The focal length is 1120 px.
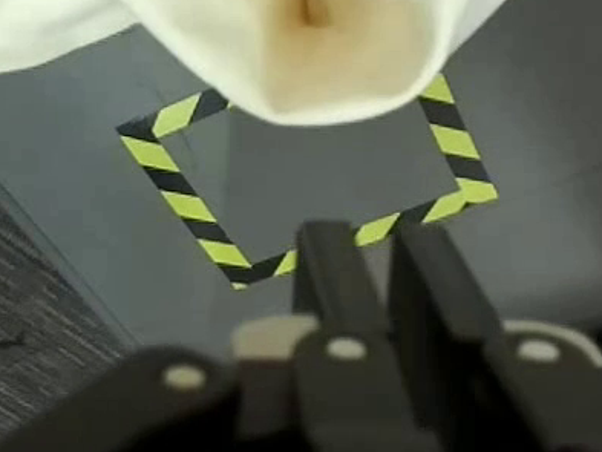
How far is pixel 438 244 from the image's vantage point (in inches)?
6.45

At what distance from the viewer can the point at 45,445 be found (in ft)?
0.345

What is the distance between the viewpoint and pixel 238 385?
120 mm

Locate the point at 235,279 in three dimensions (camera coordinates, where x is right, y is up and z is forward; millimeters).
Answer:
(-124, -98, 2059)

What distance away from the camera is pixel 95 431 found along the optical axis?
0.108m

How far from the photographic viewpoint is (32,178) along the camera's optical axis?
187.2cm

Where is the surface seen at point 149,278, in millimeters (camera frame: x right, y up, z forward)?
(-285, -97, 2078)

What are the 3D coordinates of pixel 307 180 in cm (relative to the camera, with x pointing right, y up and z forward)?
(0.7, 7.5, 181.7)

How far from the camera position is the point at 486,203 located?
1870 millimetres

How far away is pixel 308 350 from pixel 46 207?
1.849 m

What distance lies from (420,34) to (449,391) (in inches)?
5.12

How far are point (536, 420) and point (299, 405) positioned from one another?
0.024 metres

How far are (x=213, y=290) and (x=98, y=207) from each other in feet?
0.980

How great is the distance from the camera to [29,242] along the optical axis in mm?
1980

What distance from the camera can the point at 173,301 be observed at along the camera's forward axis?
2.132 m

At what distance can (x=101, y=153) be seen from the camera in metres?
1.851
